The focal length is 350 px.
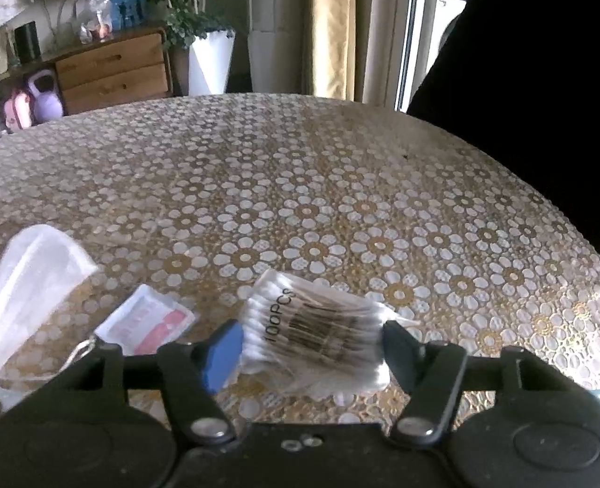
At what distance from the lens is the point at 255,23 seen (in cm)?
134.8

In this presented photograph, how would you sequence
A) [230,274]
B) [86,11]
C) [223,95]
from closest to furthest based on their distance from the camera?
[230,274] → [223,95] → [86,11]

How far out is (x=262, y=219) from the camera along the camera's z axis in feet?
0.900

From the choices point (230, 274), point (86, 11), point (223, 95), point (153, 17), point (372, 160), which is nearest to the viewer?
point (230, 274)

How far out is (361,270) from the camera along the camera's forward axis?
235mm

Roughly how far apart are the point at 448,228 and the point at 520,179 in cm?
15.9

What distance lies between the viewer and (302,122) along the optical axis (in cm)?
40.5

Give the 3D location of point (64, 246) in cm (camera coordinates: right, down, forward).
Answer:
(-17.5, 0.2, 21.7)

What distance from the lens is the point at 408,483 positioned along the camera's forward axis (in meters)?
0.042

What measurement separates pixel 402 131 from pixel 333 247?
0.223m

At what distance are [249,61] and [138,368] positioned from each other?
176.4 cm

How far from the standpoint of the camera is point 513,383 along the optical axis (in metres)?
0.065

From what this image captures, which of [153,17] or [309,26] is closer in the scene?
[309,26]

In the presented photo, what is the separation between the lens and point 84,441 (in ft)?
0.151

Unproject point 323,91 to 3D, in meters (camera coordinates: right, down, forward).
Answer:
(0.094, -0.646, 1.384)

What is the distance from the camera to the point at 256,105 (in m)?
0.446

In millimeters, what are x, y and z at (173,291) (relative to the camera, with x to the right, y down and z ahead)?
(-84, 31, 220)

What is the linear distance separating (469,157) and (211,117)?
12.68 inches

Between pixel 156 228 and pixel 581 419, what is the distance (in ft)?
0.929

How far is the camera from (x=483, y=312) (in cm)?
20.6

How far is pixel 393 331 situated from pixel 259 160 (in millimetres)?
253

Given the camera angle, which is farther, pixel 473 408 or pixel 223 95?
pixel 223 95
